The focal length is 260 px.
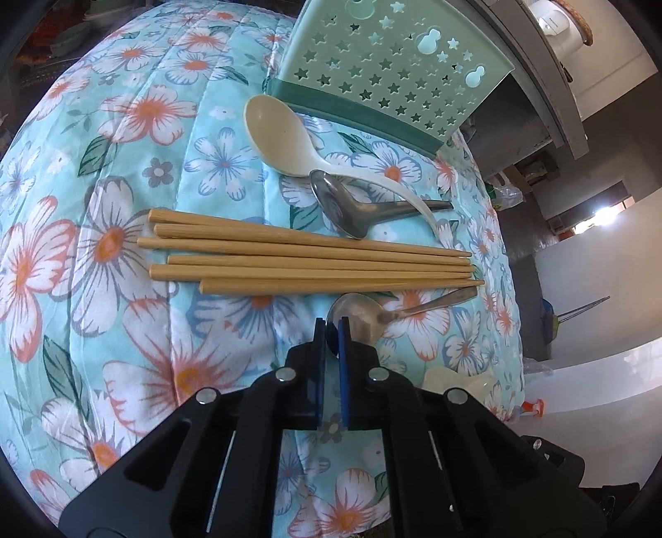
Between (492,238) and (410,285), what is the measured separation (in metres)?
0.21

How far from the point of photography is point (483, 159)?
60.4cm

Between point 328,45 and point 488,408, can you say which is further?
point 488,408

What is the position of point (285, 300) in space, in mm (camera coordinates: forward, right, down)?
(121, -23, 18)

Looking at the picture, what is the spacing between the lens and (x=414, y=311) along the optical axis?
16.3cm

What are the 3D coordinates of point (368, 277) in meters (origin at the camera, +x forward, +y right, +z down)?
(0.144, 0.020, 0.008)

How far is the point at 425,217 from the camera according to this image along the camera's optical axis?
17.8cm

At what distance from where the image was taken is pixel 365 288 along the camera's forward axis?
142 millimetres

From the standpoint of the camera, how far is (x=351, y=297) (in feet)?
0.45

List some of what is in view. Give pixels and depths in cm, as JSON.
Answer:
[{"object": "green star-holed utensil holder", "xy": [393, 70], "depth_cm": 15.2}, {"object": "quilted floral cloth", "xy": [124, 207], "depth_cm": 8.9}, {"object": "big cream spoon", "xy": [281, 141], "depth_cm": 13.6}]

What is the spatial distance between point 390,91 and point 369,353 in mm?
195

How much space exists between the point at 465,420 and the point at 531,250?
9.619 ft

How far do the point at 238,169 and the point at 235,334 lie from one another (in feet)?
0.30

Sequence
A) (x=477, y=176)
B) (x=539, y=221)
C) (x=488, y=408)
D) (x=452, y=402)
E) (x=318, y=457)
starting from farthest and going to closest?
(x=539, y=221) > (x=477, y=176) > (x=488, y=408) > (x=318, y=457) > (x=452, y=402)

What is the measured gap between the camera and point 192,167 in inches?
4.63

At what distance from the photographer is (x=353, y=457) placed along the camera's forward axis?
106 millimetres

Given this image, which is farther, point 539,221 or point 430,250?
point 539,221

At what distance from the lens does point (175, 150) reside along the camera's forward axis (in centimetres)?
11.4
